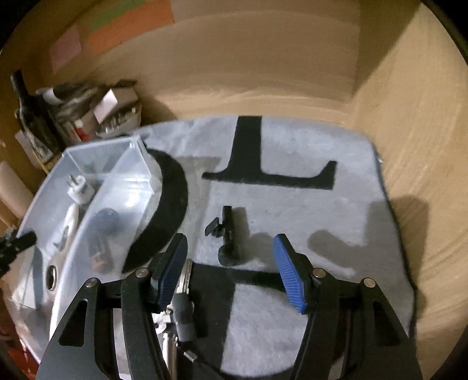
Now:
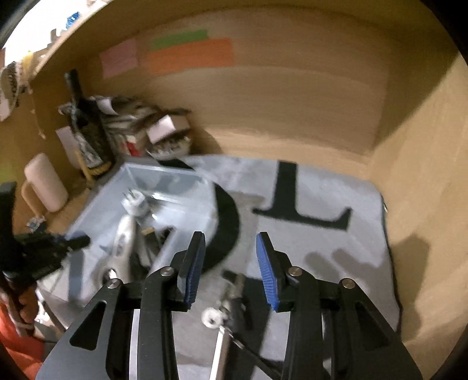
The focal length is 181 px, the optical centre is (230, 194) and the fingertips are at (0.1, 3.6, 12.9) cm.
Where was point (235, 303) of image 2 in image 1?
[182, 301]
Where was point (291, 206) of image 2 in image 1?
[255, 165]
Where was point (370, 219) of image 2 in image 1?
[362, 173]
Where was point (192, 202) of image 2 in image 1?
[134, 176]
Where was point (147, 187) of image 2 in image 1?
[90, 169]
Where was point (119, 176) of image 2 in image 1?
[60, 164]
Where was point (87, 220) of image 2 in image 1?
[33, 217]
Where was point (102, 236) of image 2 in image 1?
[55, 232]
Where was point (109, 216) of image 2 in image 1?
[61, 209]
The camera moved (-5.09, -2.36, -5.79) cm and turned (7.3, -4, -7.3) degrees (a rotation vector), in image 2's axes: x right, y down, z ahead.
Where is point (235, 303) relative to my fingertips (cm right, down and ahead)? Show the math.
Same point in image 1: (182, 301)
Lens distortion: too large to triangulate
Depth ≈ 18.2 cm
Right of the camera ≈ 0.6 cm
Down from the camera ≈ 12.7 cm
From the fingertips = (right, down, depth) - fingertips = (0.6, 12.7, 18.2) - (0.1, 3.6, 12.9) = (0.5, 9.1, 5.3) cm
If I closed now, would that point be between the fingertips? no
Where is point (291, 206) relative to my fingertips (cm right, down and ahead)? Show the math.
Same point in image 1: (255, 165)
Lens distortion: too large to triangulate
Depth ≈ 28.7 cm
Right of the camera ≈ 10.1 cm
Down from the camera ≈ 2.1 cm
From the fingertips = (right, down, depth) - fingertips = (10.1, 2.1, 28.7) - (0.1, 3.6, 12.9) = (10.0, -1.5, 15.8) cm
If I closed now, would that point be between the fingertips? no
